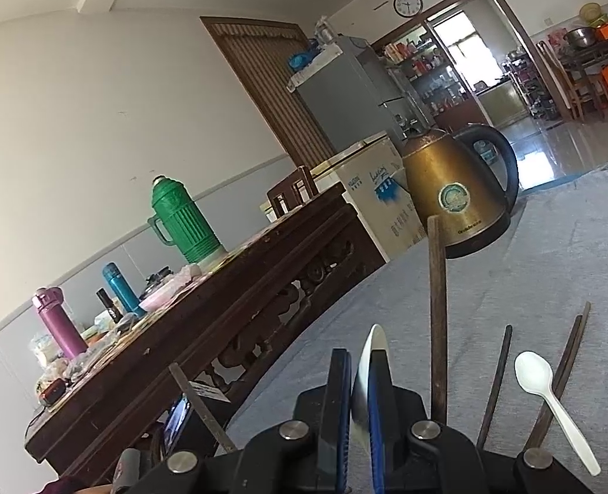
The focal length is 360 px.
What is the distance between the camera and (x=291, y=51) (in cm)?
349.4

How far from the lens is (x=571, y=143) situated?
258.3 cm

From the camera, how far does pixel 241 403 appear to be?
611 mm

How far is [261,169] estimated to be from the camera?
252.8 cm

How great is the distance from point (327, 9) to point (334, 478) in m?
5.07

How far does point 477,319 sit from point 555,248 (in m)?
0.16

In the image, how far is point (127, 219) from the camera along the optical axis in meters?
1.67

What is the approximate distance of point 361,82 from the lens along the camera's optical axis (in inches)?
111.79

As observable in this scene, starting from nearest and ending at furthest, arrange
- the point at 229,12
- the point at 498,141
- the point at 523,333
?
the point at 523,333
the point at 498,141
the point at 229,12

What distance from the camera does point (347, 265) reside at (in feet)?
3.24

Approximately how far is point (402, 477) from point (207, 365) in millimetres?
599

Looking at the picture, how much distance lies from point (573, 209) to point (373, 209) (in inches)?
62.64

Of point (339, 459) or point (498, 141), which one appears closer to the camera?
point (339, 459)

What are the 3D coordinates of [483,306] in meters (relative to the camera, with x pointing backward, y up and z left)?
(-0.419, -0.075, -0.228)

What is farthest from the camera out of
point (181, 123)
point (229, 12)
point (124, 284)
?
point (229, 12)

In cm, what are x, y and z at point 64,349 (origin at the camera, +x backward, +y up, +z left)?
(-71.9, -23.5, 59.5)

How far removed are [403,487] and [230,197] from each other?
2249 millimetres

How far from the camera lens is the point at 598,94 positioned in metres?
2.81

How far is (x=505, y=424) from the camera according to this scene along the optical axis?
0.782ft

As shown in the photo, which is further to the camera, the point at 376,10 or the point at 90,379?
the point at 376,10

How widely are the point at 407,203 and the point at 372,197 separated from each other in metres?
0.50

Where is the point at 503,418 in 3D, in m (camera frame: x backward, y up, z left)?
(-0.246, -0.145, -0.165)

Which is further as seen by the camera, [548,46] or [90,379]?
[548,46]
